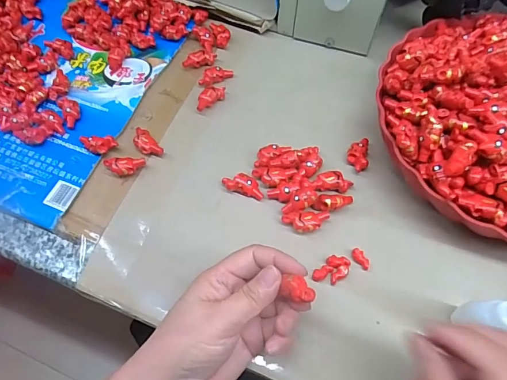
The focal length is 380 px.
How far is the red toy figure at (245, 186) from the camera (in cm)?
34.7
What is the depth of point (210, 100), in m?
0.39
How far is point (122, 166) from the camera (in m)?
0.35
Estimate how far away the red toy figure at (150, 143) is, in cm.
37.5
